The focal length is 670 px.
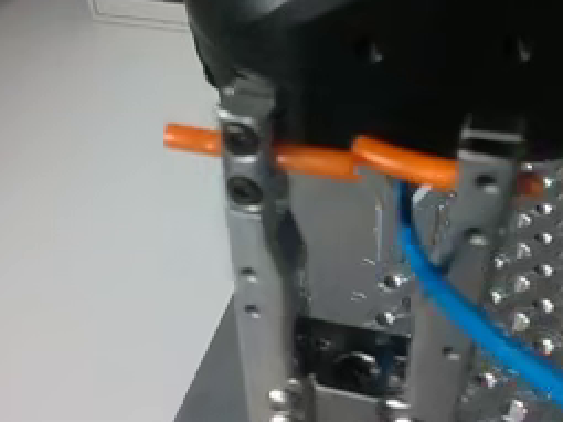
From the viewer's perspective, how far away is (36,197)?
1.467 meters

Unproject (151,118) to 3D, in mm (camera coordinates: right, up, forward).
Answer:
(-306, 220, 1637)

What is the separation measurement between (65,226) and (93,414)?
1.413 ft

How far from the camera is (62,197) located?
146.2cm

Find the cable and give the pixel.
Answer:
[500,352]

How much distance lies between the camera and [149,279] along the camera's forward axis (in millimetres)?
1293

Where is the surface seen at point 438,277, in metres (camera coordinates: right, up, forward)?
(0.018, -0.008, 0.075)

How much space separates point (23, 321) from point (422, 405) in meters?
1.250

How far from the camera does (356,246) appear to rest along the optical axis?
0.290 metres

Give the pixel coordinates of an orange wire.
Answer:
(323, 162)

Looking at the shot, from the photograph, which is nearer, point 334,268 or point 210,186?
point 334,268

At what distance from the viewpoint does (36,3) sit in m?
2.127

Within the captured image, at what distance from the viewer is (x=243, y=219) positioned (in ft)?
0.253

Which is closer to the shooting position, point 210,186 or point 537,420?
point 537,420

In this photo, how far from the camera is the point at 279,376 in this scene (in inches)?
3.84

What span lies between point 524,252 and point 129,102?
1517 mm

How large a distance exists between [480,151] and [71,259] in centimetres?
134.2

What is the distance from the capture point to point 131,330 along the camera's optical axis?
47.96 inches
